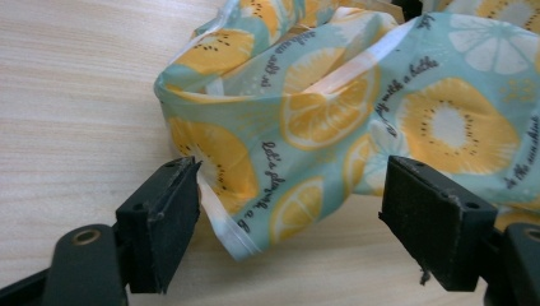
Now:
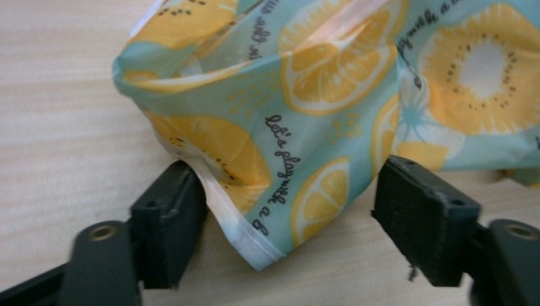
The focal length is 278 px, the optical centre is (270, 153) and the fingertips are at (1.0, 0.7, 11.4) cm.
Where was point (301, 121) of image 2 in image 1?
[290, 151]
